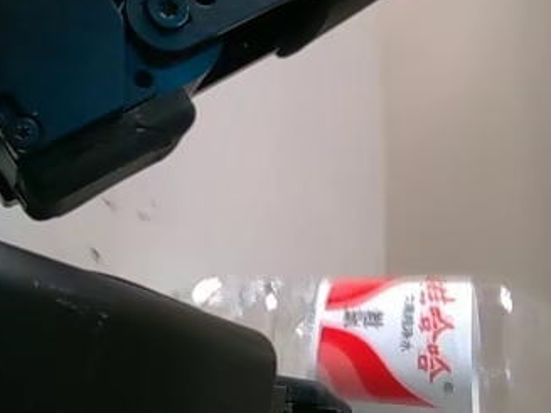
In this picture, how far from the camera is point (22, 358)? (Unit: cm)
About 5.9 centimeters.
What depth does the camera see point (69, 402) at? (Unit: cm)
About 6.3 centimeters.
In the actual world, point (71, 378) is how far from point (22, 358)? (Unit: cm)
About 0.6 centimeters.
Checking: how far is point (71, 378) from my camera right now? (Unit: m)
About 0.063 meters.
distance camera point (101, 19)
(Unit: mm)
About 78 millimeters.
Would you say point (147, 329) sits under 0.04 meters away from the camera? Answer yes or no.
No.
